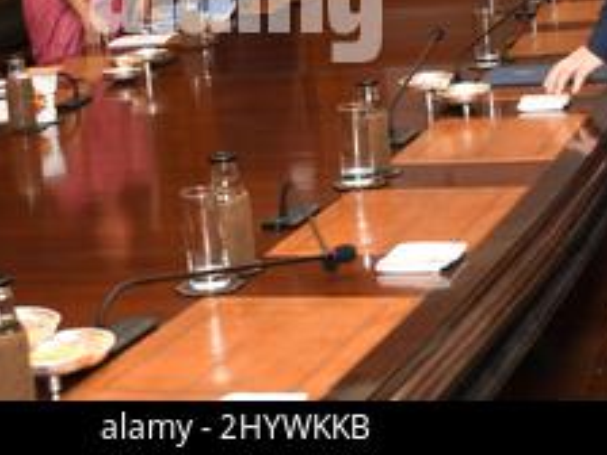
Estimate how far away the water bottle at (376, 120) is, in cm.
351.8
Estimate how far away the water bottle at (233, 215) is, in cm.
291.4
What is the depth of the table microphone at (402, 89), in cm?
386.5
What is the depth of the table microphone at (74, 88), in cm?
473.4
